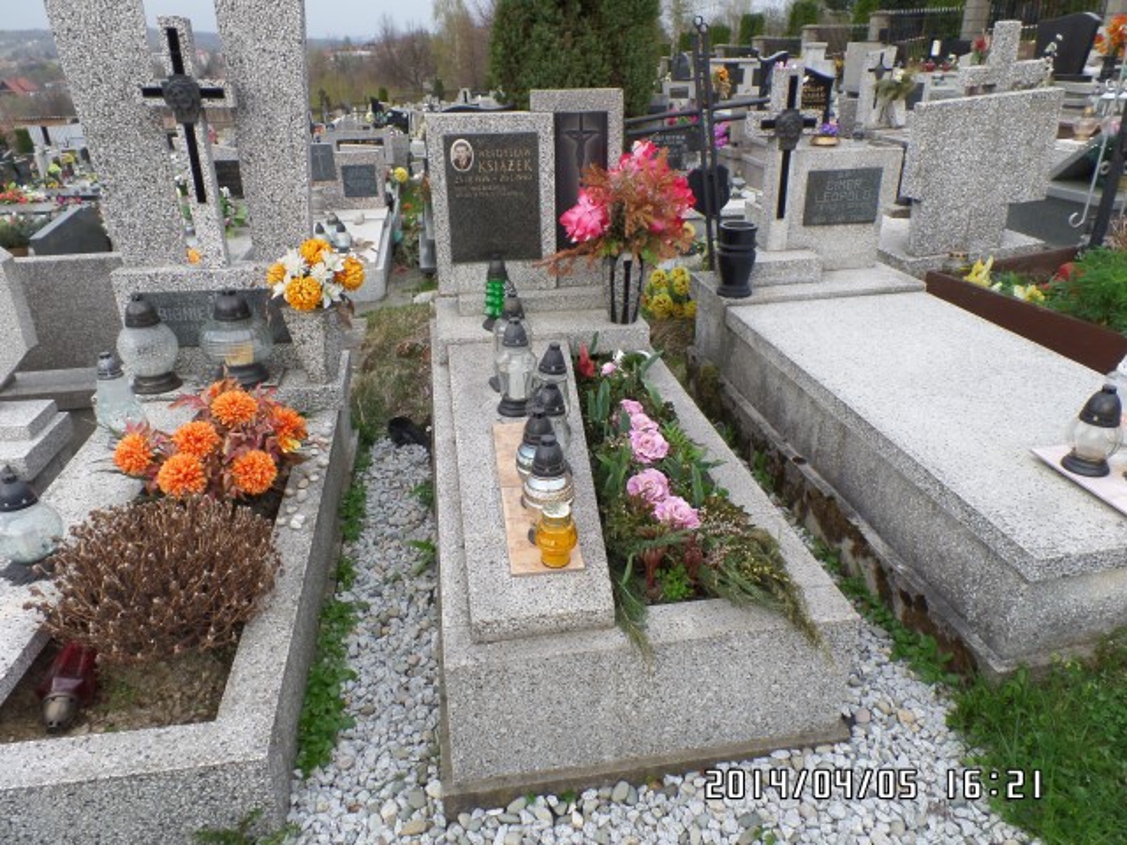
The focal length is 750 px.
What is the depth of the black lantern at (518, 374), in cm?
234.8
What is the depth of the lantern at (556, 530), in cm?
174.0
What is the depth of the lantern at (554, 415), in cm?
197.7
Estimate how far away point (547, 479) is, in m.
1.777
